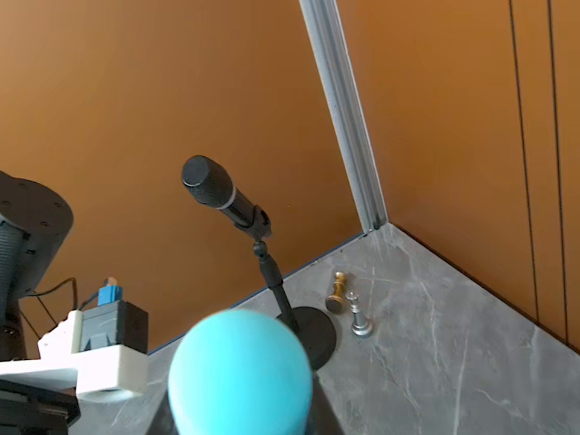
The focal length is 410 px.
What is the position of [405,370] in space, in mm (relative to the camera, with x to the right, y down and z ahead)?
(145, 181, 567)

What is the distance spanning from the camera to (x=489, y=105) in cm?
47.9

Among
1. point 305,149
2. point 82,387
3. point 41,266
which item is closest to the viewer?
point 82,387

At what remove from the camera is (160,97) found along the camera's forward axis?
62.8 cm

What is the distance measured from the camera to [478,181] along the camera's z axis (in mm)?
558

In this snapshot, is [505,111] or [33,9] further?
[33,9]

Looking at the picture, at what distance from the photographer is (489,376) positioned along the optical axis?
531 millimetres

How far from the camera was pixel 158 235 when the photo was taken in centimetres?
71.4

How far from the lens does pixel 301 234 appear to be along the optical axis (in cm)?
83.2

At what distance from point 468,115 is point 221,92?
374 millimetres

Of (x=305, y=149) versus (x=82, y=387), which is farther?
(x=305, y=149)

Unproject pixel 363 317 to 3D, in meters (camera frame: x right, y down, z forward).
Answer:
(0.102, 0.132, 0.622)

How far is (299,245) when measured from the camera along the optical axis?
83.9cm

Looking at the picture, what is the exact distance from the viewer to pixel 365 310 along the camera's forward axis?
663mm

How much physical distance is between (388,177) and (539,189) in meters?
0.312

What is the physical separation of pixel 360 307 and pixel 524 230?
255mm

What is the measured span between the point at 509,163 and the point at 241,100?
405 mm

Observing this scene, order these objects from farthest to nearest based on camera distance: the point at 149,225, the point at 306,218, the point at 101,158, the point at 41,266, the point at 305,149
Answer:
the point at 306,218
the point at 305,149
the point at 149,225
the point at 101,158
the point at 41,266

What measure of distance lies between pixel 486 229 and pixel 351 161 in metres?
0.276

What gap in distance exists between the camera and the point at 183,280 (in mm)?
767

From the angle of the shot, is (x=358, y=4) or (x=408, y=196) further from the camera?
(x=408, y=196)

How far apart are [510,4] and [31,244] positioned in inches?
17.98

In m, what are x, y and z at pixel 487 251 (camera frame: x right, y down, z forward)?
(0.274, 0.041, 0.614)
